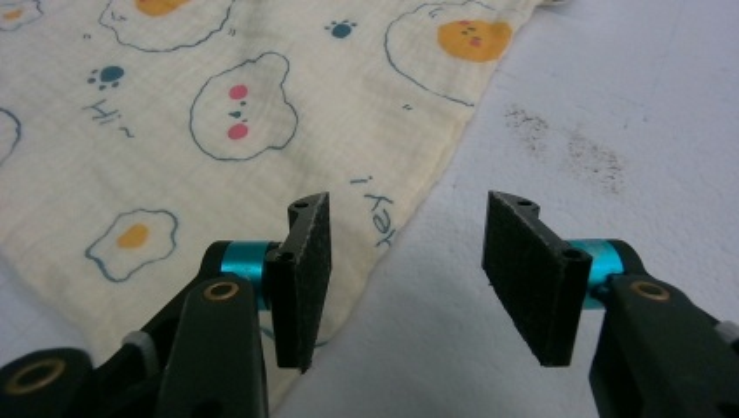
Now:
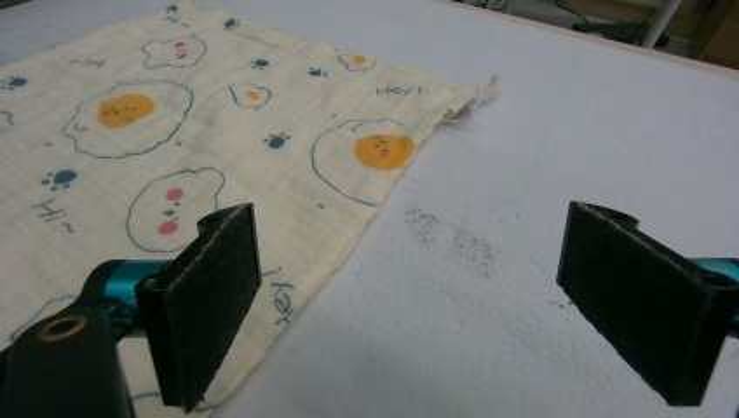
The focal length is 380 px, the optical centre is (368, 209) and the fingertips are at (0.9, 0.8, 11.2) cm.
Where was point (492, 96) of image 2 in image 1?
out of view
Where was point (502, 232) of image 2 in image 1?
[629, 139]
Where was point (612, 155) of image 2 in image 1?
out of view
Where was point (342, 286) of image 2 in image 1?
[438, 200]
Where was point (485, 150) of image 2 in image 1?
[598, 39]
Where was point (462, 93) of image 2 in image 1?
out of view
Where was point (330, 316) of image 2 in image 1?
[427, 234]
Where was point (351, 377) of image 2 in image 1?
[464, 307]
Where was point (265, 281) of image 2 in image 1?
[358, 192]
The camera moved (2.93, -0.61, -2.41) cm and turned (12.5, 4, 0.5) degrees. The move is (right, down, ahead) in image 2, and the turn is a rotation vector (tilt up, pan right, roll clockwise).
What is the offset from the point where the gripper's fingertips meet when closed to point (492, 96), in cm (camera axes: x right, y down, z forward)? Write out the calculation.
In image 1: out of view, so can't triangulate
Depth by eye ≈ 27.5 cm
Right of the camera ≈ 9.1 cm
Down from the camera ≈ -8.3 cm
Offset = (right, down, depth) − fingertips = (9.1, -8.3, 27.5) − (0.9, 0.8, 11.2) = (8.2, -9.1, 16.3) cm
If I closed now, would that point be between the fingertips? no
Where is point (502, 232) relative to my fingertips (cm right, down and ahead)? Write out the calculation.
In image 1: (629, 139)
Lens distortion: small
Corrected for the turn = (629, 139) rotated by (-12.5, -4, -0.5) degrees = (588, 222)
Shift in x = 588 − 502 = 86 px
Pixels from centre = 588 − 368 = 220 px
Depth = (focal length × move right − pixels from centre × move ahead) / shift = (380 × 2.93 − 220 × (-2.41)) / 86 = (1113.4 − (-530.2)) / 86 = 1643.6 / 86 = 19.1 cm
Right of the camera = (x − centre x) × depth / focal length = (502 − 368) × 19.1 / 380 = 6.7 cm
Down from the camera = (y − centre y) × depth / focal length = (232 − 209) × 19.1 / 380 = 1.2 cm
Offset = (right, down, depth) − fingertips = (6.7, 1.2, 19.1) − (0.9, 0.8, 11.2) = (5.8, 0.4, 7.9) cm
If I closed now, would that point be between the fingertips? no
